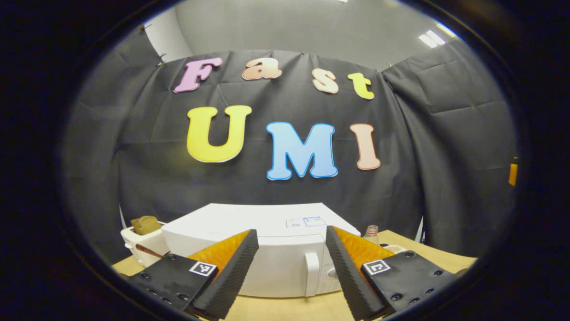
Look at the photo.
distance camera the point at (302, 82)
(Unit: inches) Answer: The picture puts the point at (302, 82) at a depth of 33.3 inches.
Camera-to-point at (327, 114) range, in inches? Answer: From the lens, the point at (327, 114) is about 32.4 inches away.
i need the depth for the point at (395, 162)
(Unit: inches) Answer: The estimated depth of the point at (395, 162) from the camera is 31.2 inches.
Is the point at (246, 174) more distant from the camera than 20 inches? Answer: yes
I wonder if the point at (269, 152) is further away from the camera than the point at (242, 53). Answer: no
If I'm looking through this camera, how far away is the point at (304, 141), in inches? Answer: The distance from the camera to the point at (304, 141) comes out to 31.1 inches.
